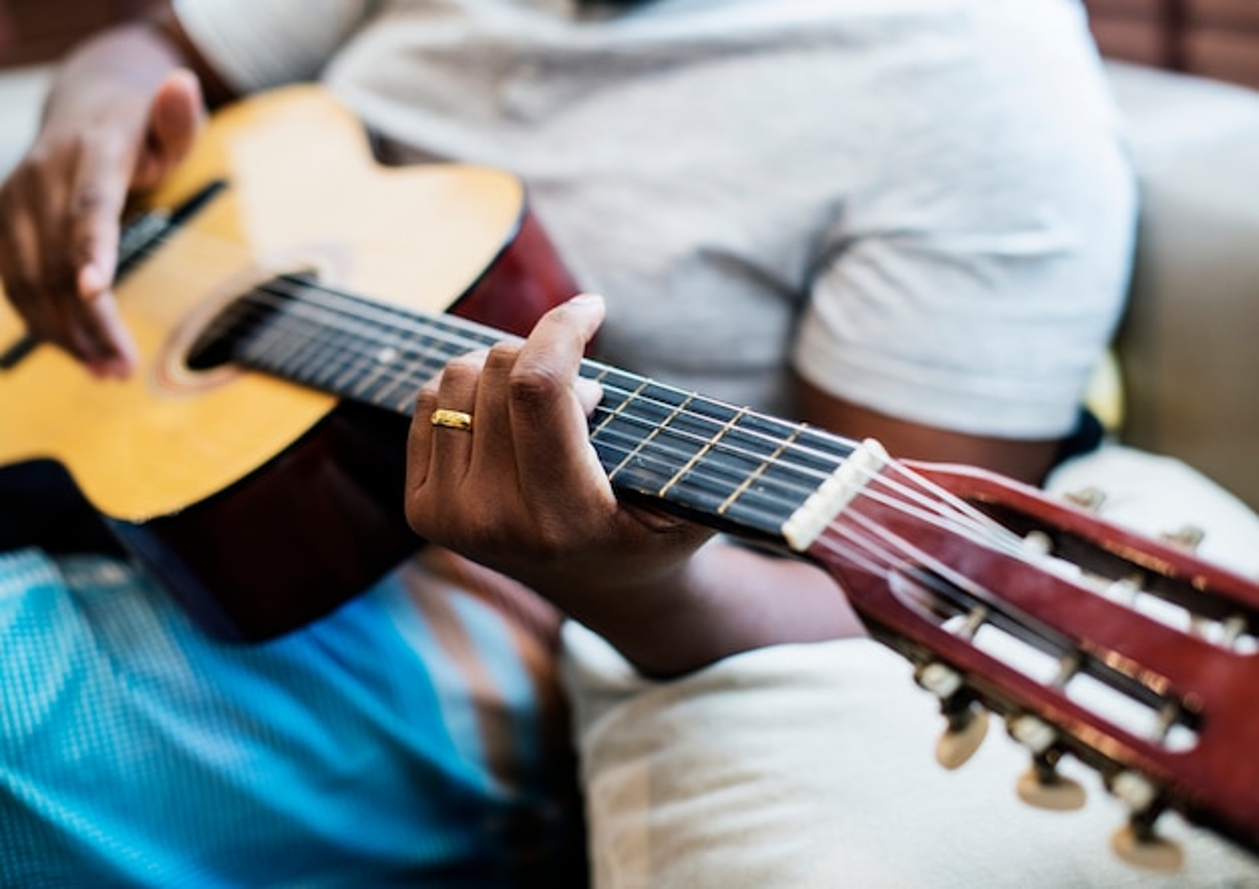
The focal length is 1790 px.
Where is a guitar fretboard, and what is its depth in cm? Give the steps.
Position in the image: (622, 427)
Opposite edges: (224, 312), (821, 481)
Apparent size = sqrt((821 - 224)^2 + (481 - 312)^2) = 620 px
True size ≈ 30.5 cm
Distance from the camera = focal length * true size / apparent size = 1790 * 30.5 / 620 = 88.1 cm
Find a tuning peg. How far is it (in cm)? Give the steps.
Position in the image: (954, 713)
Opposite edges: (936, 660), (968, 759)
Apparent size = sqrt((968 - 936)^2 + (759 - 660)^2) = 104 px
True size ≈ 4.4 cm
Distance from the camera = focal length * true size / apparent size = 1790 * 4.4 / 104 = 75.7 cm
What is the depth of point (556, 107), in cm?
127.2
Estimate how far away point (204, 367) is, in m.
1.148
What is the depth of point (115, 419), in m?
1.130
